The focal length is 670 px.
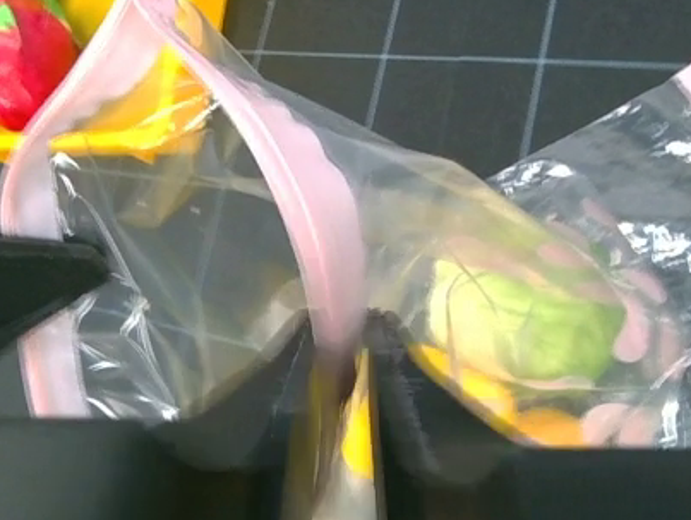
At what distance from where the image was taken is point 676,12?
398 millimetres

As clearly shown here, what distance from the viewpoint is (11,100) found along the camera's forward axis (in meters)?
0.50

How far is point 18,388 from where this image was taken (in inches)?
20.94

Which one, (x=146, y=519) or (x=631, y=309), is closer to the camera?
(x=146, y=519)

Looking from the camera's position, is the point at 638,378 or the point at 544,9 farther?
the point at 544,9

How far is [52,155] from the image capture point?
181 mm

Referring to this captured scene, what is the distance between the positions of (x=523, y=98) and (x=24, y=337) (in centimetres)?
33.1

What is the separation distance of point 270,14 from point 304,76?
0.07 m

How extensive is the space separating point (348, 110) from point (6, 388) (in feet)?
1.14

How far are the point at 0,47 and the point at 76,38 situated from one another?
0.338 ft

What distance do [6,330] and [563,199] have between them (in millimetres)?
313

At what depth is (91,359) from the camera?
211 millimetres

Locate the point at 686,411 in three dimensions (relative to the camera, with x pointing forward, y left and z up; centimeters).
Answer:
(35.5, -18.2, -8.1)

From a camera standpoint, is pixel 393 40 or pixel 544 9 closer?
pixel 544 9

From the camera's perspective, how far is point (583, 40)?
16.41 inches

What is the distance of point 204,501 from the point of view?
47 mm

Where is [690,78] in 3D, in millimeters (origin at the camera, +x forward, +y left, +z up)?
(387, -203, 107)

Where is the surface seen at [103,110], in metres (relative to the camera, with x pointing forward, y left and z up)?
(0.173, 0.062, 0.039)

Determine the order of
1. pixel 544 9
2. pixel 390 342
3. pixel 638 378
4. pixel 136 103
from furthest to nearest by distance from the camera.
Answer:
1. pixel 544 9
2. pixel 638 378
3. pixel 136 103
4. pixel 390 342

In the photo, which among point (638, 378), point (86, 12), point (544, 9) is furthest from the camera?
point (86, 12)

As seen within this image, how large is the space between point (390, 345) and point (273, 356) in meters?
0.02

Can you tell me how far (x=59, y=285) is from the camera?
19.8 cm

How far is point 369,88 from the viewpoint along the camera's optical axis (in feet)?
1.54
